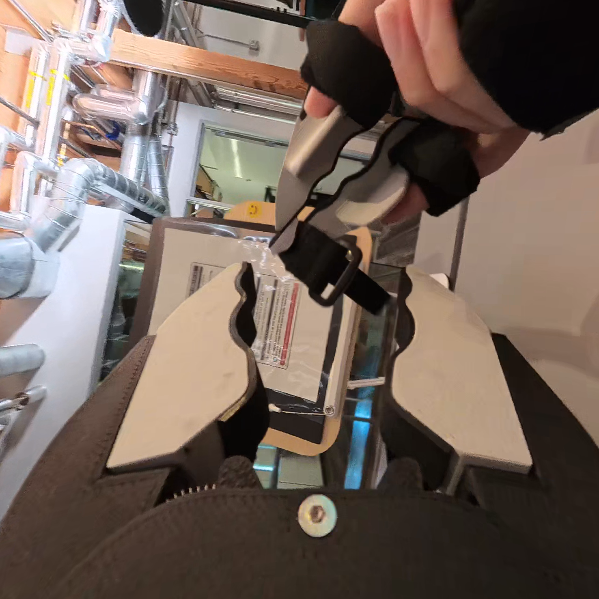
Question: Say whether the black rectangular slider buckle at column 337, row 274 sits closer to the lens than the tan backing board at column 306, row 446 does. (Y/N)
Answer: Y

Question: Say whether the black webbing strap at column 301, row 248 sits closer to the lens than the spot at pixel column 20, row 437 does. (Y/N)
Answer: Y

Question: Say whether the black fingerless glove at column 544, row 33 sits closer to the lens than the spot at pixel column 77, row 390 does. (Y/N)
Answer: Y

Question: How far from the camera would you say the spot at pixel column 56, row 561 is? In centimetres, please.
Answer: 5.2 cm

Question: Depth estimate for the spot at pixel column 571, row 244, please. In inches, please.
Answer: 9.5 in

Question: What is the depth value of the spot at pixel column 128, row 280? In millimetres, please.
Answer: 3887 mm

